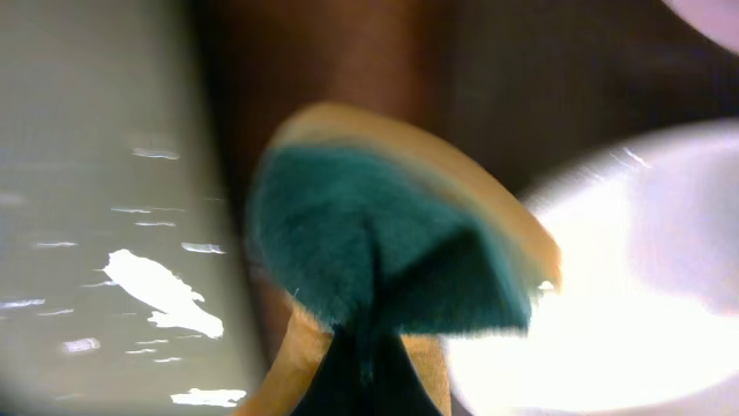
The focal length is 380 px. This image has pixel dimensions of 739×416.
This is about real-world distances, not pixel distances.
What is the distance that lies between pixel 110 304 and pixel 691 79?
25.9 cm

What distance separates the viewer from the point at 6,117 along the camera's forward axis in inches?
5.12

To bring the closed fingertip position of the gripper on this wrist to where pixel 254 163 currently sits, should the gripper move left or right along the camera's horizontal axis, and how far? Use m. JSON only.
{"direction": "left", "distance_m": 0.045}

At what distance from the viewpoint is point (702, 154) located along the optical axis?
5.73 inches

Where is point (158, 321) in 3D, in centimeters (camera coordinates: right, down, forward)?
(-10.5, 5.5, 18.3)

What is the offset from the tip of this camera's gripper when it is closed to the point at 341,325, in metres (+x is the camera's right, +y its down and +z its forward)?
(-0.006, -0.008, -0.011)

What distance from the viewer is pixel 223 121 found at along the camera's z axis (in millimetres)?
138

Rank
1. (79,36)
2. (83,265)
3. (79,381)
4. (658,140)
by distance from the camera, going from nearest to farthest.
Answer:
(79,36), (658,140), (83,265), (79,381)

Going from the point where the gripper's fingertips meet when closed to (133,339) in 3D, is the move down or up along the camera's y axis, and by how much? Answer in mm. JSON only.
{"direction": "down", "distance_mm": 32}

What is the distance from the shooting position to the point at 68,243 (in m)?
0.16

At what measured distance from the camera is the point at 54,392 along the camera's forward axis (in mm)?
207

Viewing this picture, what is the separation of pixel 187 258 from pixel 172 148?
0.167 ft

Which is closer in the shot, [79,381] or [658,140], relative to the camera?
[658,140]

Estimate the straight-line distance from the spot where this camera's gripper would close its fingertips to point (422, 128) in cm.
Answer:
8.0

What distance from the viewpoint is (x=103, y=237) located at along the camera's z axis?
0.515ft

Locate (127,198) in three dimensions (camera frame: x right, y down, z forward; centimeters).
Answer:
(-9.7, -0.4, 14.8)

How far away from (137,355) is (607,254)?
23.7cm

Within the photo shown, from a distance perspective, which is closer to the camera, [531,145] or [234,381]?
[531,145]

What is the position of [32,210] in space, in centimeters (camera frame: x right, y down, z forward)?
(-13.7, 0.1, 15.0)

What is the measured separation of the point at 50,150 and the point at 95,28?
0.05m

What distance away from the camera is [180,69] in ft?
0.42

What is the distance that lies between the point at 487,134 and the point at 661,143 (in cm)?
6.8

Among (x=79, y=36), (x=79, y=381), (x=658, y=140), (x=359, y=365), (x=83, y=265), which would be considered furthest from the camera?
(x=79, y=381)

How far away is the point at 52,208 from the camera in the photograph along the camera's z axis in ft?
0.49

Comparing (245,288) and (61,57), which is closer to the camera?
(61,57)

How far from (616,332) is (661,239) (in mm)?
59

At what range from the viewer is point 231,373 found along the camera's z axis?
0.20 meters
